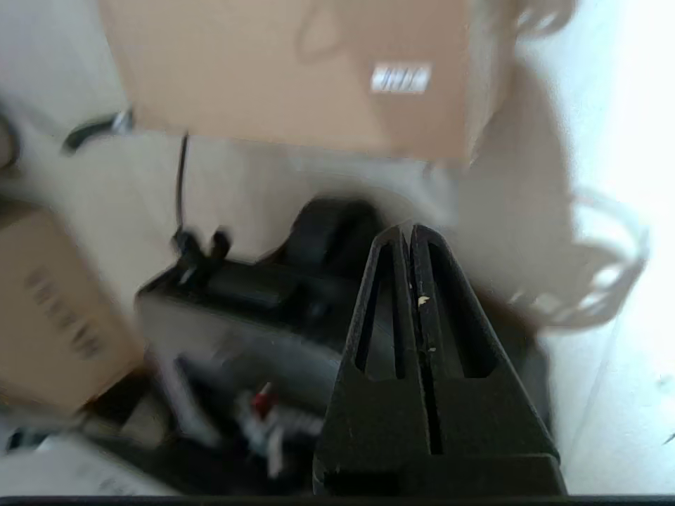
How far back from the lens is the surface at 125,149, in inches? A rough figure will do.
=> Measured from the camera, the surface at 125,149 is 32 inches away.
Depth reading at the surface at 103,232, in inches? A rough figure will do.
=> Seen from the camera, the surface at 103,232 lies at a depth of 42 inches.
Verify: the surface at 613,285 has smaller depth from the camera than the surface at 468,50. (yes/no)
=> no
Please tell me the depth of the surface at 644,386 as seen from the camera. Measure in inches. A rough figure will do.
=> As far as I can tell, the surface at 644,386 is 20 inches from the camera.
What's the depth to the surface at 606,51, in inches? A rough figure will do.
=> From where the picture was taken, the surface at 606,51 is about 14 inches away.
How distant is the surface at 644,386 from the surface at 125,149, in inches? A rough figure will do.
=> The straight-line distance between the surface at 125,149 and the surface at 644,386 is 34 inches.
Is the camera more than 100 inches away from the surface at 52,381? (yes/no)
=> no
